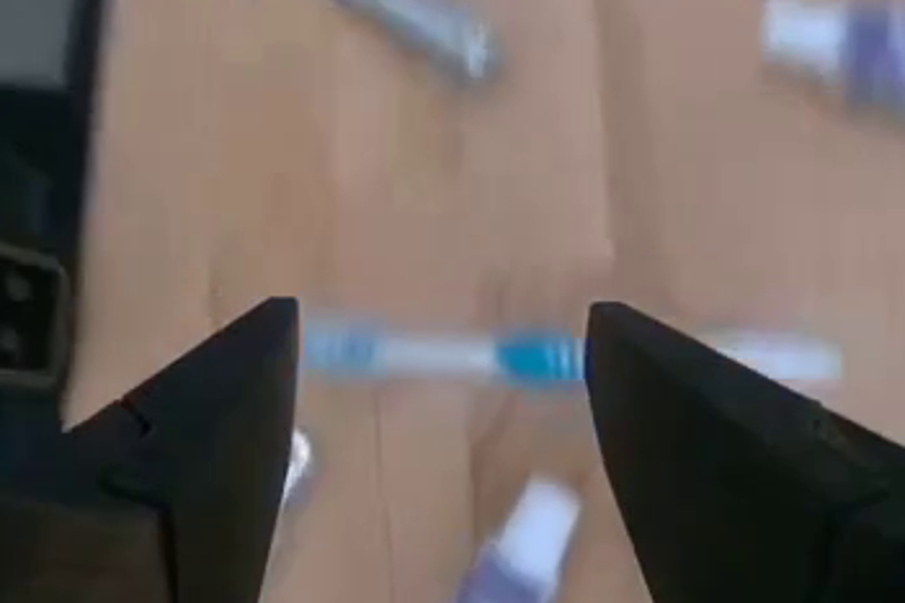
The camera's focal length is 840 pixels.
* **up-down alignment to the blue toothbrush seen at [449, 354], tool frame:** 3.2 inches down
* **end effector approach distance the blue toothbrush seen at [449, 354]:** 4.9 inches
